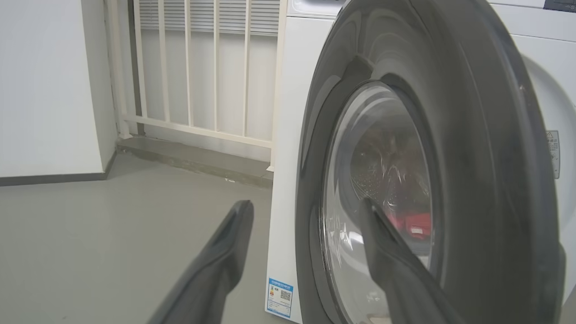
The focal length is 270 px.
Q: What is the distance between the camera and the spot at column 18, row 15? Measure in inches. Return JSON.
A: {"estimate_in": 50.7}
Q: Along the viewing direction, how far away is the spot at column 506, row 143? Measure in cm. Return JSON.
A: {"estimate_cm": 10.6}
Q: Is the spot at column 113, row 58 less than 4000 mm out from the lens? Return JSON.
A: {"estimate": true}
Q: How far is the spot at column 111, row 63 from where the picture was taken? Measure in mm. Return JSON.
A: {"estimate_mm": 1702}
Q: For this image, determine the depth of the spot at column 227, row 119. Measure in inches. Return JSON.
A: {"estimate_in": 64.4}
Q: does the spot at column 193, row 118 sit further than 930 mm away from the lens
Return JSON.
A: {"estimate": true}
